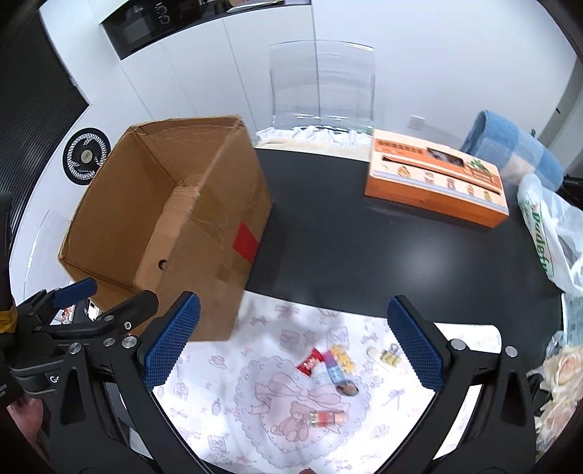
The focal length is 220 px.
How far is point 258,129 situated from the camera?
1392 millimetres

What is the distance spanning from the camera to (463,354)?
5.9 centimetres

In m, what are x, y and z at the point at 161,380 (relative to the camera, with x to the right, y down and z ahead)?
(-0.054, 0.062, 0.066)

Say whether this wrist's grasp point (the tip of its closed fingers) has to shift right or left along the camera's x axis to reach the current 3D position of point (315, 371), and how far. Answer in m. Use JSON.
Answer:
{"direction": "right", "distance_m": 0.036}

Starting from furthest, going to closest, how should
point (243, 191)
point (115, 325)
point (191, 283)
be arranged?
point (243, 191) → point (191, 283) → point (115, 325)

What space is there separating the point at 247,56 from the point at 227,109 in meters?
0.429

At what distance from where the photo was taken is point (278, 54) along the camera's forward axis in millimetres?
711

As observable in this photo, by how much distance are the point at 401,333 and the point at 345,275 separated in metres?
0.296

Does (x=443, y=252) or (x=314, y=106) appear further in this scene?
(x=314, y=106)

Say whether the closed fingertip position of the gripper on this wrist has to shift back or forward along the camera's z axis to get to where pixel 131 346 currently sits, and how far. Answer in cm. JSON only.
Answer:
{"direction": "back", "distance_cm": 6.5}

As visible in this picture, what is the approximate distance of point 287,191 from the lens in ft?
1.561

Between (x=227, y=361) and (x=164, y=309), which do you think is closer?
(x=164, y=309)

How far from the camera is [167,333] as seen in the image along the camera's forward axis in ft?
0.253

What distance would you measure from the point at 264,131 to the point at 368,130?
46.9cm

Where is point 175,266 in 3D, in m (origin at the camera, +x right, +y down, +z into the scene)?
(-0.116, 0.035, 0.199)

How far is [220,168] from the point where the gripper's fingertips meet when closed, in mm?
179

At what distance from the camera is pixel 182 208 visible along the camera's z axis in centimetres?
47.7

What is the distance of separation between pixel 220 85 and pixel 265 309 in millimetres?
1277

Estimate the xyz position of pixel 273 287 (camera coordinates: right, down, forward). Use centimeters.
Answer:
(-3.5, 10.0, 39.2)

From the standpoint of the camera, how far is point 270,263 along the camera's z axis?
41.2 cm

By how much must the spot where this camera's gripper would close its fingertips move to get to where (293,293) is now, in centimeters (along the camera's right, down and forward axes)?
(0.1, 7.3, 25.5)

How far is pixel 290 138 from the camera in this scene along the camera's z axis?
91.5cm

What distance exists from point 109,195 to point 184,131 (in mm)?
197

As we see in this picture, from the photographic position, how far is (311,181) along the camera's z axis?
48.0 centimetres

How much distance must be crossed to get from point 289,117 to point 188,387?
1.063 meters

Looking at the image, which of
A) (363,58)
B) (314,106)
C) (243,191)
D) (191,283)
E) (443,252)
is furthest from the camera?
(314,106)

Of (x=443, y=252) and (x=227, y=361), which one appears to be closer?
(x=227, y=361)
